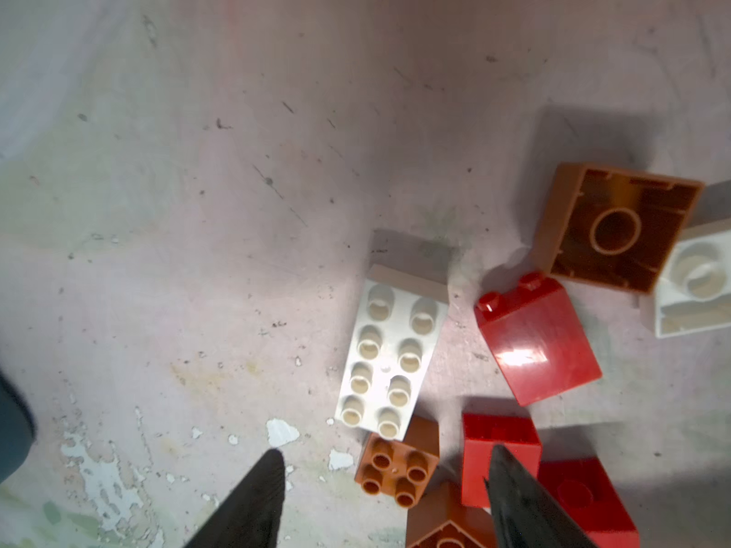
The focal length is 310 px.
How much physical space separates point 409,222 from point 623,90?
0.261ft

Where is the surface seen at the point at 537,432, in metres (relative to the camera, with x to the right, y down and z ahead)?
(0.081, 0.070, 0.140)

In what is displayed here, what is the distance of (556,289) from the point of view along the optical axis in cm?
10.6

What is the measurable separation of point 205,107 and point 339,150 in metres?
0.06

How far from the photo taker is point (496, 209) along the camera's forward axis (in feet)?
0.38

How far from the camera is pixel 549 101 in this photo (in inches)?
4.06

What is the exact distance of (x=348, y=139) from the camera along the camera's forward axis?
0.12 m

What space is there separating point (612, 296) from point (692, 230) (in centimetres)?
3.1

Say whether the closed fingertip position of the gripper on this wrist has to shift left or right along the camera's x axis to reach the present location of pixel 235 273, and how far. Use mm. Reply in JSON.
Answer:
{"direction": "left", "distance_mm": 66}

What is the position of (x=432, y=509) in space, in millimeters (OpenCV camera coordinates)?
(34, 110, 150)

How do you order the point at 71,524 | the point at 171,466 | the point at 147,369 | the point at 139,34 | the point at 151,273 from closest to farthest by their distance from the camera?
the point at 139,34 → the point at 151,273 → the point at 147,369 → the point at 171,466 → the point at 71,524

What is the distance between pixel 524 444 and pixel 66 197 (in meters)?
0.24

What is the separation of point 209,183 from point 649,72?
0.17m

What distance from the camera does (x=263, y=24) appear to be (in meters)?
0.12

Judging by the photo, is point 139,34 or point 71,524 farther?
point 71,524

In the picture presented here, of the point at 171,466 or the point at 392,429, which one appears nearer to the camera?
the point at 392,429

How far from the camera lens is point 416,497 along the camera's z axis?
5.54 inches

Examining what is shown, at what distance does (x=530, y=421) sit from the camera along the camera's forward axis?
5.38 inches

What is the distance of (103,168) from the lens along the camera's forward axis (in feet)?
0.48

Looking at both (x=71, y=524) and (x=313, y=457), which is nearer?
(x=313, y=457)

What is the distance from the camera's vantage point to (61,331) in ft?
0.61

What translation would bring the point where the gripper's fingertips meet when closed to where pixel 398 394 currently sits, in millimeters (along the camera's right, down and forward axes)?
(10, -6, 35)

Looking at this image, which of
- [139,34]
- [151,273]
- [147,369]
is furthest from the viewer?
[147,369]

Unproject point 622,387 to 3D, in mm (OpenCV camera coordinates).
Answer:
(110, 45, 126)

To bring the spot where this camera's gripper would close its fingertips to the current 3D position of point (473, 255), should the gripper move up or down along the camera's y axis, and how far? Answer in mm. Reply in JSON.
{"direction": "up", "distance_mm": 60}

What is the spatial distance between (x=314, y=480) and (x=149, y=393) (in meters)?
0.11

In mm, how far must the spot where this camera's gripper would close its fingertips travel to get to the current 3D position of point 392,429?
39
